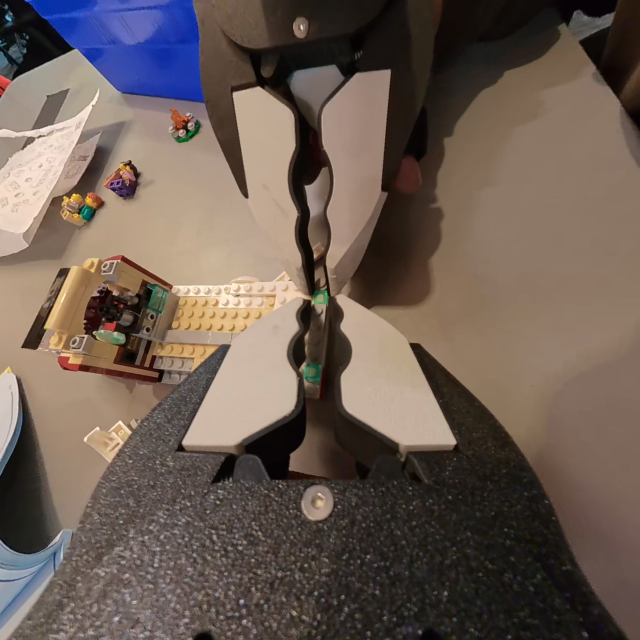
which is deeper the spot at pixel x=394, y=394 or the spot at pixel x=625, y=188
The spot at pixel x=625, y=188
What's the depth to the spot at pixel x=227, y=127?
117 mm
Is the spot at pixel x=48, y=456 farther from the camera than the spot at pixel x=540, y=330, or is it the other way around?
The spot at pixel x=48, y=456
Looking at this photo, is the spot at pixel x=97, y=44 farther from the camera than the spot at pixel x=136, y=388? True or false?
True
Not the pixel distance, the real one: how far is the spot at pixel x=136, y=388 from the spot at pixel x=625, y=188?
323 mm
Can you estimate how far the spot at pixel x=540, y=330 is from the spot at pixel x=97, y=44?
480 mm
